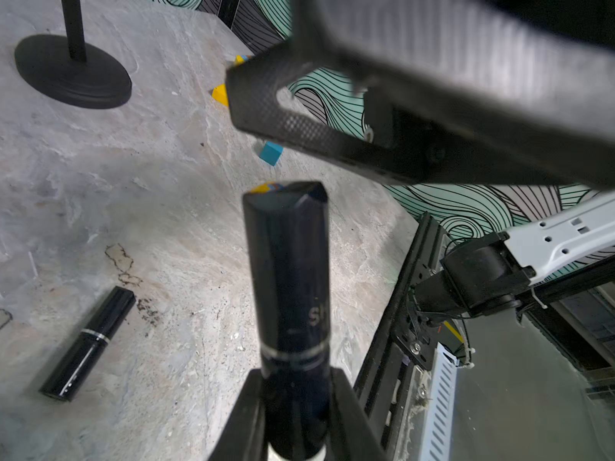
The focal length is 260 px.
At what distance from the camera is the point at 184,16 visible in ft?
1.829

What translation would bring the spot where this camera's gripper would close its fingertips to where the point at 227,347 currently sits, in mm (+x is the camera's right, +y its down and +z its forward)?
(-72, 51, 145)

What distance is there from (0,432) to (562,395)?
808 mm

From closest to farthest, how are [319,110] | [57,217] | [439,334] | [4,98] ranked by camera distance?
1. [57,217]
2. [4,98]
3. [439,334]
4. [319,110]

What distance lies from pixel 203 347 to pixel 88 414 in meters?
0.085

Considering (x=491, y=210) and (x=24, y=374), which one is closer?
(x=24, y=374)

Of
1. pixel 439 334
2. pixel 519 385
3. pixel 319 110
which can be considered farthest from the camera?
pixel 319 110

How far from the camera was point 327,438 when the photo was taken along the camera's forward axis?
6.4cm

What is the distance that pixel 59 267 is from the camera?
0.203 meters

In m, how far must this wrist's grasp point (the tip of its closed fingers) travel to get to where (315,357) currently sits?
0.040

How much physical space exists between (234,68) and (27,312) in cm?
23.3

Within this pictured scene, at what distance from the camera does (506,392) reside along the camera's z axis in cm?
43.5

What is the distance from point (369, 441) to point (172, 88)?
490 mm

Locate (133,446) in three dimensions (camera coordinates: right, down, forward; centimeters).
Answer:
(-12.1, 14.0, 17.1)

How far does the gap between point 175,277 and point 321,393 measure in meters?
0.228

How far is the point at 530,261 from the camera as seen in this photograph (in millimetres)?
308

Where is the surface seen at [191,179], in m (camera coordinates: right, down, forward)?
(-0.150, -0.061, 0.327)

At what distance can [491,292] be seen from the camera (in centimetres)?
32.0

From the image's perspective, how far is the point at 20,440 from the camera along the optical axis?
0.147 meters

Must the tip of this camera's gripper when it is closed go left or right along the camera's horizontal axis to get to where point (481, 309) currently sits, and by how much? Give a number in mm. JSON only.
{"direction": "right", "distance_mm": 224}

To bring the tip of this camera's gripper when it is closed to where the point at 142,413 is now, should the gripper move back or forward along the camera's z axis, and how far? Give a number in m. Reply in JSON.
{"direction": "forward", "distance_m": 0.088}

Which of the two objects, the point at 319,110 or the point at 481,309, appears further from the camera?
the point at 319,110

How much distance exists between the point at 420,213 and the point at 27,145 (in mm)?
718

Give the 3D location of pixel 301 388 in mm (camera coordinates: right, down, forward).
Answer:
(-2, 36, 62)

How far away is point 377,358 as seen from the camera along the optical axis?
0.330 m

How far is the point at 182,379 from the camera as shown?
20.7 cm

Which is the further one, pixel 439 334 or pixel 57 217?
pixel 439 334
